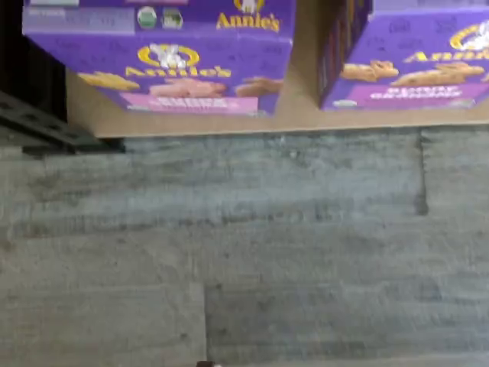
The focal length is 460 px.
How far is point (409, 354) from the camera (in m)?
0.478
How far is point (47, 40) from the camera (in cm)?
24.0
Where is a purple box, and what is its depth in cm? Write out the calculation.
Location: (186, 56)
Endpoints: (56, 57), (289, 57)
Apparent size = 289 - 56 = 233 px
Real size: about 13.4 cm
Distance from the camera = focal length * real size / apparent size = 460 * 13.4 / 233 = 26.5 cm
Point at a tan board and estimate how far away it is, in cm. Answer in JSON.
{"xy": [90, 110], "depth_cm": 43.0}
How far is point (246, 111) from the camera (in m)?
0.400
